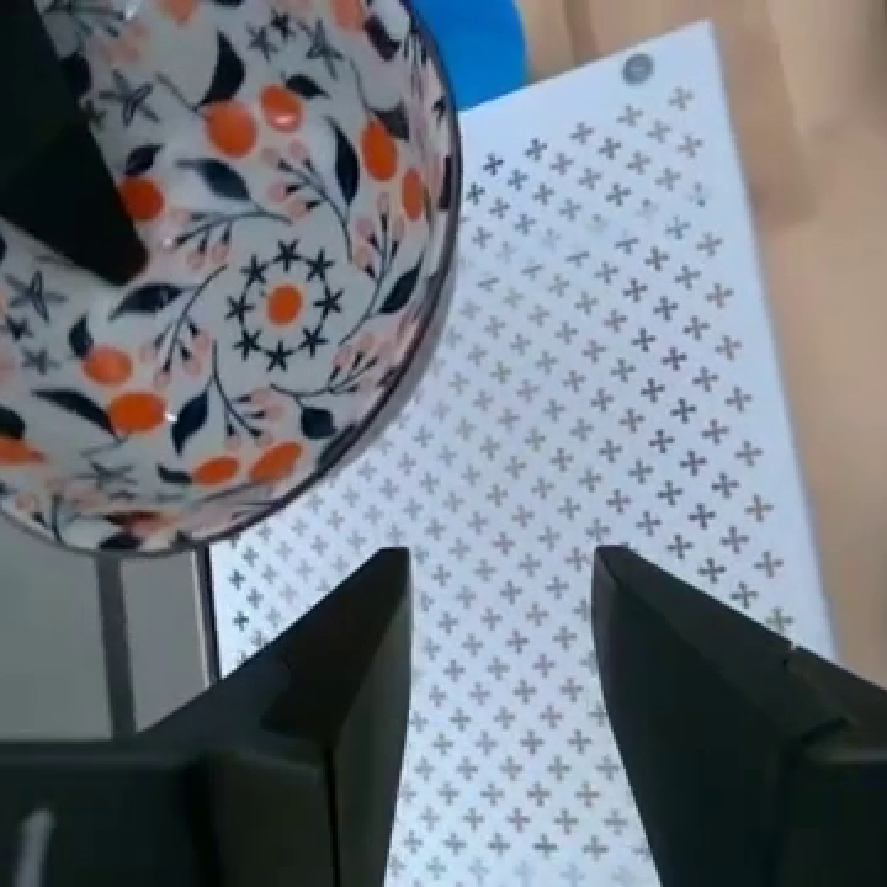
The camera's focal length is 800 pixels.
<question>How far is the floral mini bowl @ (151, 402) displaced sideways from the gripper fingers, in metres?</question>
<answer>0.077m left</answer>
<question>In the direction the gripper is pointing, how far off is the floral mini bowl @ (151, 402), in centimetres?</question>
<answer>8.2cm</answer>
